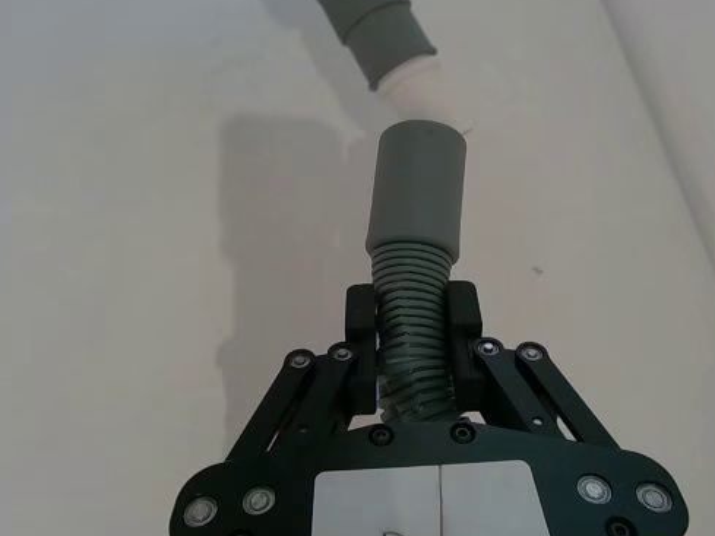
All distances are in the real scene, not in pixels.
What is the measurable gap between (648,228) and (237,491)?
0.31 m

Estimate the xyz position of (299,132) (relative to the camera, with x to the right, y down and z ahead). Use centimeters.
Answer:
(-2.7, -6.4, 27.0)

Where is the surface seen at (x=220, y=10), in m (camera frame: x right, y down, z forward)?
(-0.065, -0.122, 0.270)

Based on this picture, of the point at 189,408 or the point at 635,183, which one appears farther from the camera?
the point at 635,183

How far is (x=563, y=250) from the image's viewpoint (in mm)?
308

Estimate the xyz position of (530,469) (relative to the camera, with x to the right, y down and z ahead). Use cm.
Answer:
(3.2, 3.7, 10.5)

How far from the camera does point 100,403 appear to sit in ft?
0.71

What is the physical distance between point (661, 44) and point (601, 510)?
0.37 meters

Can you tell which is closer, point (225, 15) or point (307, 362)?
point (307, 362)

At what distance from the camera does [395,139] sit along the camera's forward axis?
175 mm

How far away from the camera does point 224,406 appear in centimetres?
23.3

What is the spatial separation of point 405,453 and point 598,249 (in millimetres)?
248

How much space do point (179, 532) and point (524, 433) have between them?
0.07 meters

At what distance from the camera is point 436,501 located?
0.10m

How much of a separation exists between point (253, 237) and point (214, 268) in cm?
2.1

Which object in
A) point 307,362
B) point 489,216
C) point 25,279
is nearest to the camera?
point 307,362

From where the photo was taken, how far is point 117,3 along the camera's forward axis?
0.833 ft

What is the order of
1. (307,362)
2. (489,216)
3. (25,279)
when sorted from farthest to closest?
(489,216) > (25,279) > (307,362)

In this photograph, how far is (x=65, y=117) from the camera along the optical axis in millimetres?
234

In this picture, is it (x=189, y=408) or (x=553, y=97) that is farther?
(x=553, y=97)

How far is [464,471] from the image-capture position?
0.345ft

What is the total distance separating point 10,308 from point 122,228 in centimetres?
4.8

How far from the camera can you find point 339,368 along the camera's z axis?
145 millimetres
